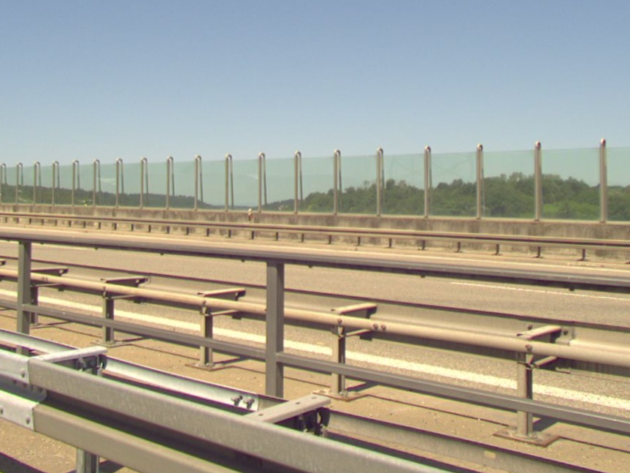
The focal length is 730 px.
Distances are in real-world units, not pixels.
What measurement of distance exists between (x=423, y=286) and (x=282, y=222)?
646 inches

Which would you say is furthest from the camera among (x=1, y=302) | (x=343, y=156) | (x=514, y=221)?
(x=343, y=156)

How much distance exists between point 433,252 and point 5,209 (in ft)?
97.7

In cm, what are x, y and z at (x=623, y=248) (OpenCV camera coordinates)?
(863, 27, 2137)

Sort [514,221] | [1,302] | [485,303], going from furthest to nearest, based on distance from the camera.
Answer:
[514,221], [485,303], [1,302]

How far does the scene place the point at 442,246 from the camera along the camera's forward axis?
85.3 ft

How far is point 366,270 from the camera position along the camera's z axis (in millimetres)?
17899

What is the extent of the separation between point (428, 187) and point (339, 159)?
412 centimetres

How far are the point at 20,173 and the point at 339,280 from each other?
33882 millimetres

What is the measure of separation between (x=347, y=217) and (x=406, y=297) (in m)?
16.1

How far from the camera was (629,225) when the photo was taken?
2234 centimetres

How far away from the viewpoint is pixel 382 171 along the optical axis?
27481 millimetres

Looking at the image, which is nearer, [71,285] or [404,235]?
[71,285]

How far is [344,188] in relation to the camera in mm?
28997

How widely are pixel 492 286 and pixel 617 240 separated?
9361 millimetres

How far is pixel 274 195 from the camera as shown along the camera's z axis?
3078 cm

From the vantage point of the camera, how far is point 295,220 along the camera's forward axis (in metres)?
29.9

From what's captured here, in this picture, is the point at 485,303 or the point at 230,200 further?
the point at 230,200

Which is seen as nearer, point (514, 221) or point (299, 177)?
point (514, 221)

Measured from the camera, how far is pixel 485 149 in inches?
988

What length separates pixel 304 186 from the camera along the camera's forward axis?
98.6ft

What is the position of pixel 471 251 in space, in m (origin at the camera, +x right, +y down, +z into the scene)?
(5.25, 0.45, 25.33)

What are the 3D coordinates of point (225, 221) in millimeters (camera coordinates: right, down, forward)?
(-4013, -684, 32388)
